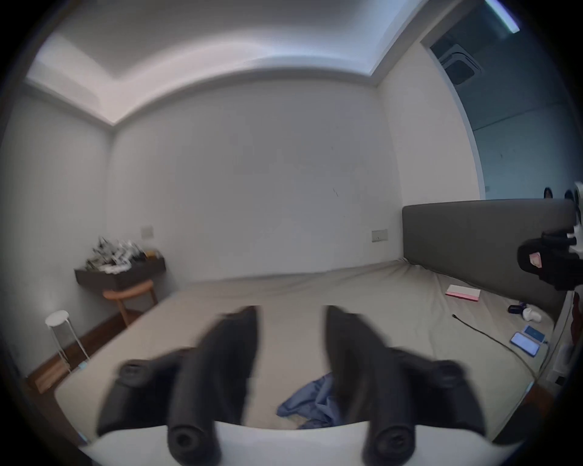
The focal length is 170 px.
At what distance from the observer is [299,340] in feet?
1.953

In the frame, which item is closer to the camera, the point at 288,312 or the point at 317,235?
the point at 288,312

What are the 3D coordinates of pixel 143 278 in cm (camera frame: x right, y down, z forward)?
(-119.5, 36.2, 102.1)

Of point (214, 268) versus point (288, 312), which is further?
point (214, 268)

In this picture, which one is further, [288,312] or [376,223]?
[376,223]

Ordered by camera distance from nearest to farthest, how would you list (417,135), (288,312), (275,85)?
(288,312)
(417,135)
(275,85)

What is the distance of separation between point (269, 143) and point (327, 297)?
1.240 metres

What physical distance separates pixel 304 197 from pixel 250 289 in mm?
809

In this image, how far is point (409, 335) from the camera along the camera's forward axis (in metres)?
0.481

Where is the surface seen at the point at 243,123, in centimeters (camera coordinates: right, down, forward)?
(-41.8, -96.2, 127.5)

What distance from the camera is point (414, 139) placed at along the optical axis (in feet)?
3.496

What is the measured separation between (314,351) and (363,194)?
1263mm

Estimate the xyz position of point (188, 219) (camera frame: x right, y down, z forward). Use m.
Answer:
(-0.892, -0.121, 1.321)

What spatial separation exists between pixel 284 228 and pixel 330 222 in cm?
37.7

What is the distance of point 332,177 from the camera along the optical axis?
4.452 feet

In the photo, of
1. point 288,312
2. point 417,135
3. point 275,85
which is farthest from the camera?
point 275,85

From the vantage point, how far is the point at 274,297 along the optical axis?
100.5 cm

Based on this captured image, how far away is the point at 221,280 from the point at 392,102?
229.6 cm

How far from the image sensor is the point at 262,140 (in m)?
1.299

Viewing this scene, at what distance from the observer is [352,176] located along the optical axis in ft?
4.475

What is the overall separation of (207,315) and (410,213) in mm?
1668

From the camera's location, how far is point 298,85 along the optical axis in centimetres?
126.4

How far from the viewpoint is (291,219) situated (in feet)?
4.483
